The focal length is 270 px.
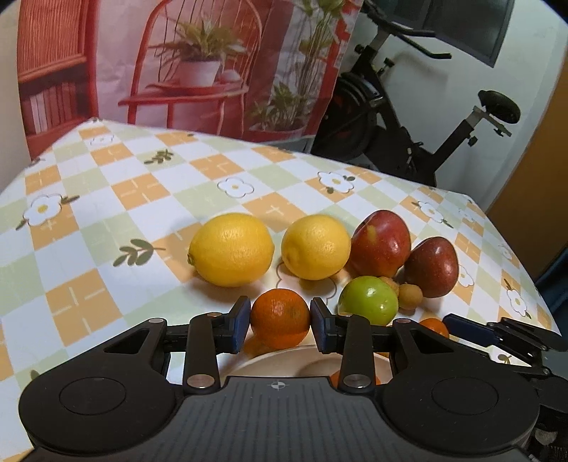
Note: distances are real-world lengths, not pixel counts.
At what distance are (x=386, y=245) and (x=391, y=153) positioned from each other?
1.108m

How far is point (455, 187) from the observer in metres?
1.188

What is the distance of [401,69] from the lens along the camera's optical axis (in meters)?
1.132

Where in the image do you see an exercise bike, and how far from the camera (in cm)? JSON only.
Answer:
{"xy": [387, 130], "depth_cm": 111.7}

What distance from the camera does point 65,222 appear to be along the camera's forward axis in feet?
0.675

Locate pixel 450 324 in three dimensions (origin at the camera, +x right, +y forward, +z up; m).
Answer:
(0.154, 0.194, -0.076)

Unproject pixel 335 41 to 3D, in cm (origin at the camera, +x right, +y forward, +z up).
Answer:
(24.6, 89.2, 85.9)

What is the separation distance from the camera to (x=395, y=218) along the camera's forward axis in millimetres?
235

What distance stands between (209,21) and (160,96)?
26.4 centimetres

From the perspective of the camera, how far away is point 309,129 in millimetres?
1231

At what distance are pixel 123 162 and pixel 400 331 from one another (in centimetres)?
35.3

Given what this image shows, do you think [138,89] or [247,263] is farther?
[138,89]

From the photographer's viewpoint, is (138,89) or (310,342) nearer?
(310,342)

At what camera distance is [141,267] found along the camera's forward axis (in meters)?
0.200

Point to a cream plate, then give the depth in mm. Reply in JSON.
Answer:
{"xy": [280, 363], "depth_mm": 152}

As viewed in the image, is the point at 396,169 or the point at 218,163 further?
the point at 396,169

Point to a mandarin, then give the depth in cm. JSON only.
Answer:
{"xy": [280, 318], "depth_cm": 13.7}

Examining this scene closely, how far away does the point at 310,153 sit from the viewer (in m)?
1.429

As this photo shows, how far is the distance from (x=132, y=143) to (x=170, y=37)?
43.4cm

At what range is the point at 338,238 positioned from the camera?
21.4 centimetres
